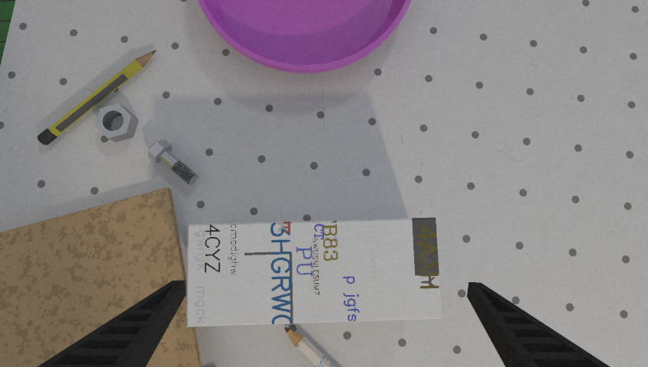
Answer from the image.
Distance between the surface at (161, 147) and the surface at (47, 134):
7 cm
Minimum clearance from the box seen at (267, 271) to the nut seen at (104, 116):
8 cm
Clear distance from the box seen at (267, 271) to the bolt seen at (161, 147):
3 cm
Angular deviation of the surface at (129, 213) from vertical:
81 deg
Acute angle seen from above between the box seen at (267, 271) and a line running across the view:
2 deg
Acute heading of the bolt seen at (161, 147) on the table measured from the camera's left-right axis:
40 deg
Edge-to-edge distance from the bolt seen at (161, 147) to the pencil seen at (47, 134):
4 cm
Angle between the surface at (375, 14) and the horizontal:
0 deg
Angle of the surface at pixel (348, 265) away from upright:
90 deg
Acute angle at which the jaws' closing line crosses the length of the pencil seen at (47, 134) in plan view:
42 deg
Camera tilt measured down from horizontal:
83 deg
